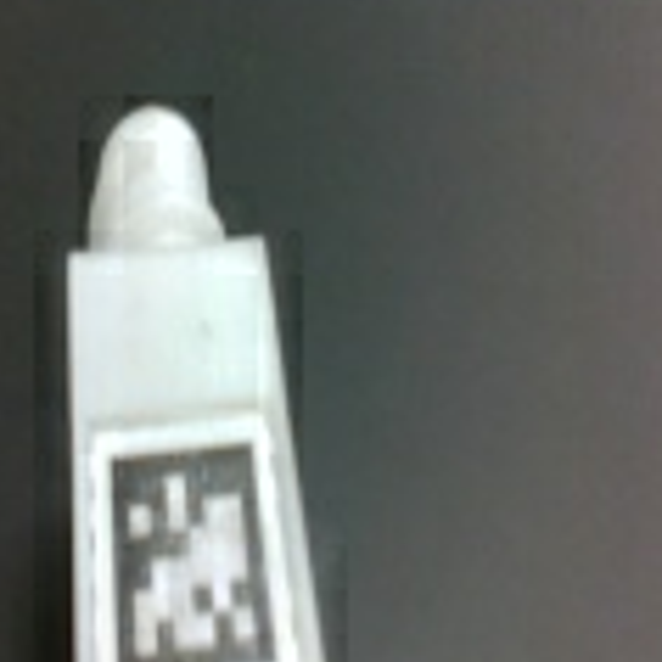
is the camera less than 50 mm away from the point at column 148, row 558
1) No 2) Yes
1)
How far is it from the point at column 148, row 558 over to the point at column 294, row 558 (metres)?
0.018 m
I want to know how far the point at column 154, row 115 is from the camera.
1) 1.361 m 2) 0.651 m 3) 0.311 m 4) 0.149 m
4)
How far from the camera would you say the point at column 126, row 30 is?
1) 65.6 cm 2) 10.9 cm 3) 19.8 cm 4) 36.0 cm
3)
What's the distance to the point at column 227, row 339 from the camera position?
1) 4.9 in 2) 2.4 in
1)
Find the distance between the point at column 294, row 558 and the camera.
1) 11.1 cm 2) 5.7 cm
1)
